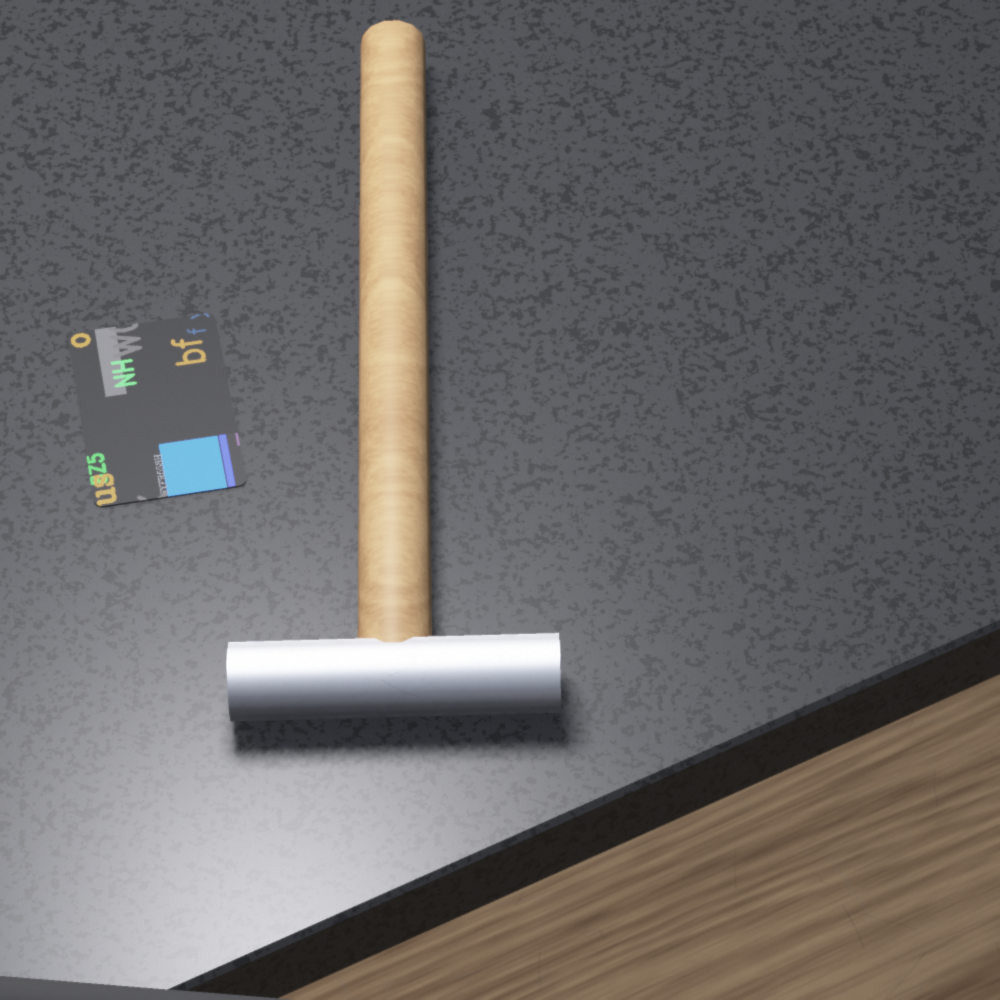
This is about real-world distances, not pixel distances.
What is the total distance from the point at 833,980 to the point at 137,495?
3.470 ft

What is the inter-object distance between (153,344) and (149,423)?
1.53 inches

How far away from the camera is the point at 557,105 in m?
1.593

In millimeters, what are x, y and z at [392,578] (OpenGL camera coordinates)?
(-36, -26, -1403)

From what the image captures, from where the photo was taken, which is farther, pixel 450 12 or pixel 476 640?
pixel 450 12

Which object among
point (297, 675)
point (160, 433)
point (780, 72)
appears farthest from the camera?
point (780, 72)

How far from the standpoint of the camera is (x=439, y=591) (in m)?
1.433

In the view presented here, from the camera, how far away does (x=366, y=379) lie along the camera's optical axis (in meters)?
1.471

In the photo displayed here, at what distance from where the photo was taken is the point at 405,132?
1550 millimetres

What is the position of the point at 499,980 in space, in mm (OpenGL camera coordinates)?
(0, -281, -2436)

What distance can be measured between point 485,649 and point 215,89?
1.055 ft

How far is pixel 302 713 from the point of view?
1.383m

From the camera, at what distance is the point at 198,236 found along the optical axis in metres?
1.550

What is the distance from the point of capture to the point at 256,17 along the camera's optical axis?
64.18 inches

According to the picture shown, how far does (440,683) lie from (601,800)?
66 mm

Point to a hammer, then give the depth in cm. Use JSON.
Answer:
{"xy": [393, 468], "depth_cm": 143.7}

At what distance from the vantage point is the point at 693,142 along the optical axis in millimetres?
1578

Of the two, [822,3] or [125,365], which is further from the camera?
[822,3]
